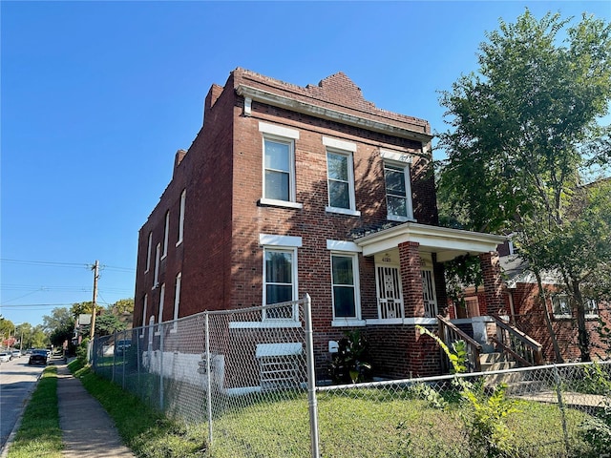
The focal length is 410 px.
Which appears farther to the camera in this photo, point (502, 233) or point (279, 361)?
point (502, 233)

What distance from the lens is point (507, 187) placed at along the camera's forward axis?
12.7 meters

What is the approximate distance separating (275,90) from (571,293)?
10.3 m

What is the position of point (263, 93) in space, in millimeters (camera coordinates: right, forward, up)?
(-1202, 11578, 3823)

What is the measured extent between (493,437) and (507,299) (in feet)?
46.8

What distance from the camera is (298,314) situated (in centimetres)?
1028

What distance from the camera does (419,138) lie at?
47.3 feet

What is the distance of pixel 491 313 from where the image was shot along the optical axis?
11.3 metres

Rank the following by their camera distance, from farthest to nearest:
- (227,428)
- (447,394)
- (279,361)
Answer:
(279,361), (447,394), (227,428)

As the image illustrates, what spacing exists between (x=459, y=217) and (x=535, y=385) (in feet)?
25.1

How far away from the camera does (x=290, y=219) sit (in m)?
11.3

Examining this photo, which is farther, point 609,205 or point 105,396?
point 105,396

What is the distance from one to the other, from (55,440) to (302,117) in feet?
32.2

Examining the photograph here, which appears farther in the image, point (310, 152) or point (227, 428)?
point (310, 152)

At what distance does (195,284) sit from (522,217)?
10602mm

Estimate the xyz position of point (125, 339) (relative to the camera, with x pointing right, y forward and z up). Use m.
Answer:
(-6.26, 14.23, -3.84)

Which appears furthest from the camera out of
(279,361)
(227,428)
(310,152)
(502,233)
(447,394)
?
(502,233)

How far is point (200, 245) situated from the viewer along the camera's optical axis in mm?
13133

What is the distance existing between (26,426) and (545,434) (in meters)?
10.0

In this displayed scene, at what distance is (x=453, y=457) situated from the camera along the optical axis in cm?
444

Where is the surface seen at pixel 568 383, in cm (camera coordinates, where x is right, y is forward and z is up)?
(397, 617, -232)

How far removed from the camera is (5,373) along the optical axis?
29.3 m

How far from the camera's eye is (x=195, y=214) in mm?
14328
